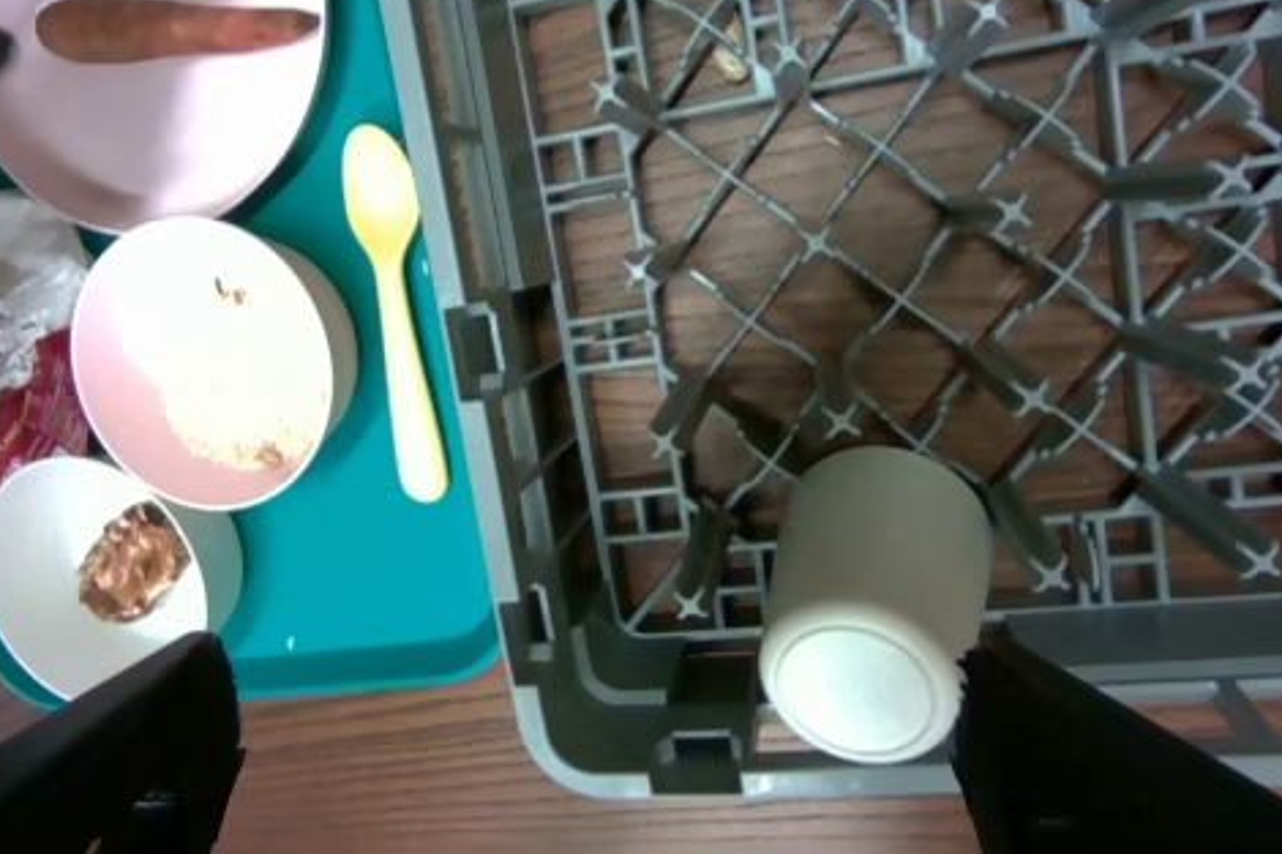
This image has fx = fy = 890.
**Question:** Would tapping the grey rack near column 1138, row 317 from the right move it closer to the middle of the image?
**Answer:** Yes

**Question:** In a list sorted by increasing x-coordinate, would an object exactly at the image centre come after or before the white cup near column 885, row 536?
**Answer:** Before

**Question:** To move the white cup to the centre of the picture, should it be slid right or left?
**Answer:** Left

